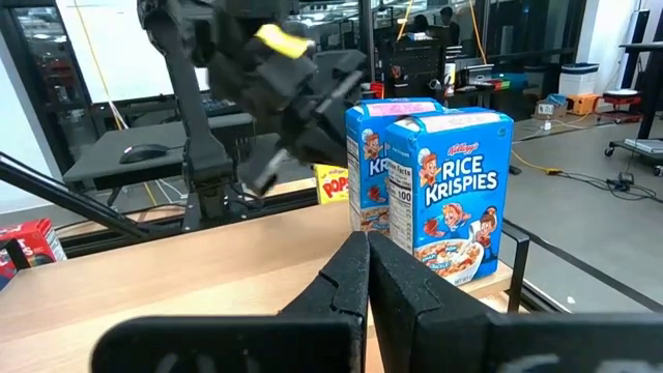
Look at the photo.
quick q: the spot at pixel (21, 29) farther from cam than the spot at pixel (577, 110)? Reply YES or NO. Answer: NO
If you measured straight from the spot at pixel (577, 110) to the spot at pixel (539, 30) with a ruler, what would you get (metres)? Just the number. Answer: 1.22
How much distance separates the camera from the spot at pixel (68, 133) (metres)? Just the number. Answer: 3.01
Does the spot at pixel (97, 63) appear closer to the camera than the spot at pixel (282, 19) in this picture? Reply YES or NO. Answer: NO
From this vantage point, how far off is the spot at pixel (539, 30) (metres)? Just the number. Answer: 4.40
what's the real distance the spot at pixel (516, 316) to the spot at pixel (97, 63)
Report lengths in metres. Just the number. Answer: 3.59
